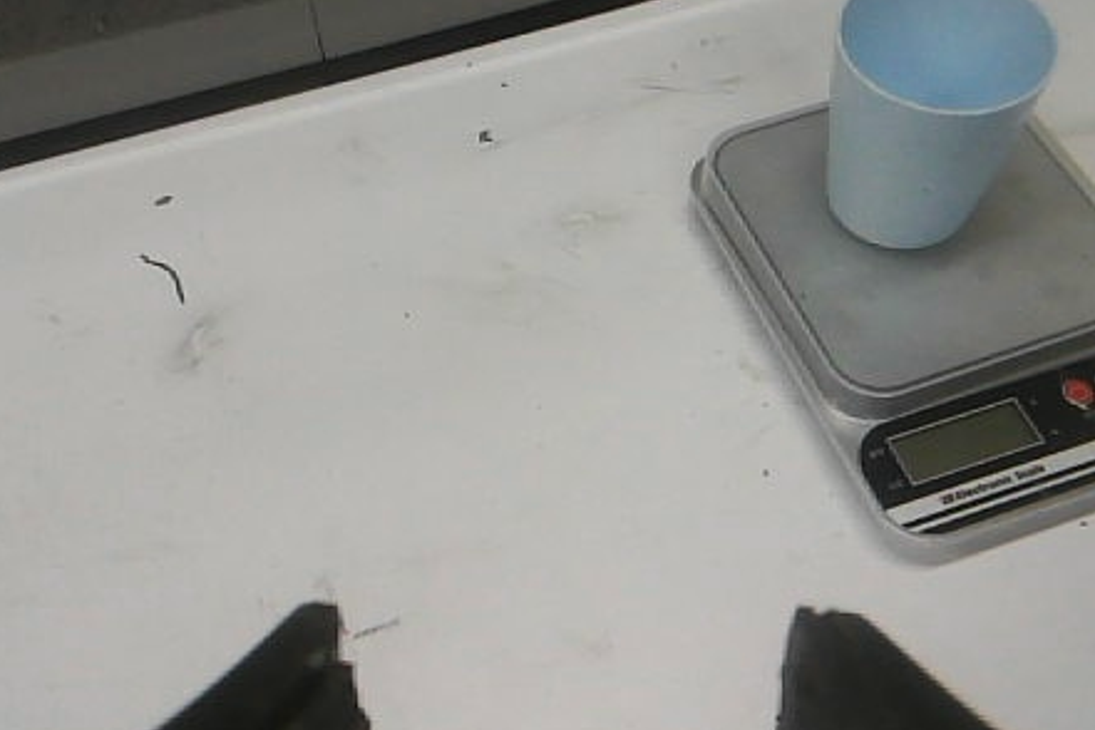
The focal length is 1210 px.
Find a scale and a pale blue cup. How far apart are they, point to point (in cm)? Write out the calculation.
Scale: pixel (996, 381), depth ≈ 46.1 cm
Pale blue cup: pixel (942, 48), depth ≈ 45.9 cm
Gap across the image ≈ 12.6 cm
Depth gap = 46.1 − 45.9 = 0.2 cm
Distance = √(gap across the image² + depth gap²) = √(12.6² + 0.2²) = 12.6 cm
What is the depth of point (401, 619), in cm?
43.1
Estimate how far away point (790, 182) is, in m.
0.50
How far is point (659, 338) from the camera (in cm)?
50.0
